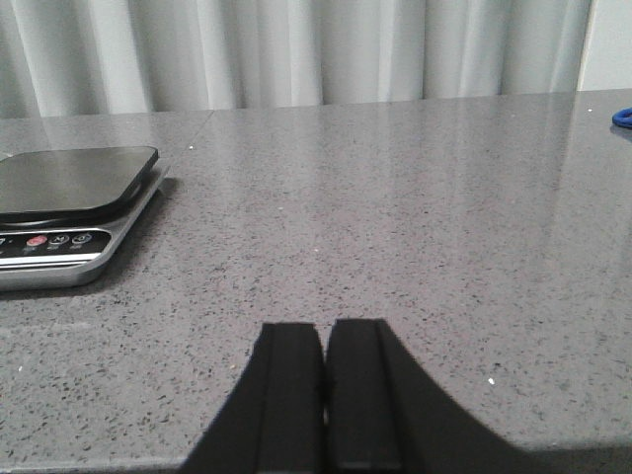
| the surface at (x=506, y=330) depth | 25.9 centimetres. |
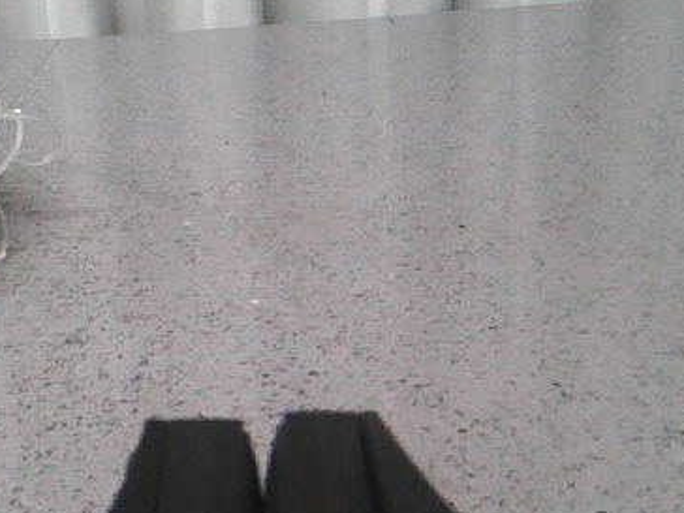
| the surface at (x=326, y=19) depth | 80.7 centimetres. |
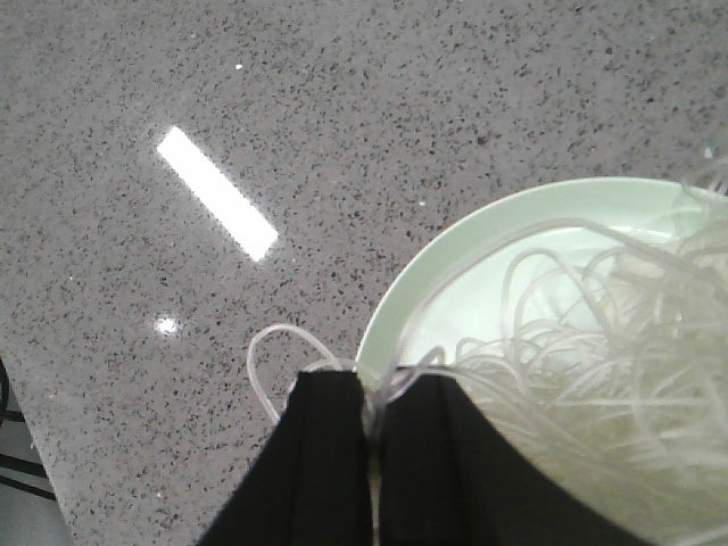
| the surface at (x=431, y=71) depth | 28.7 centimetres. |
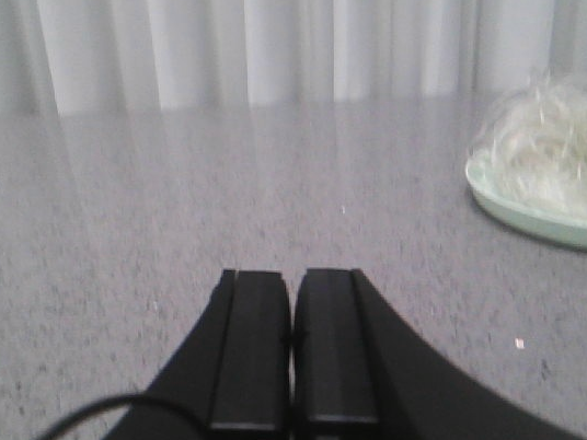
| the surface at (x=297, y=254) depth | 35.6 centimetres. |
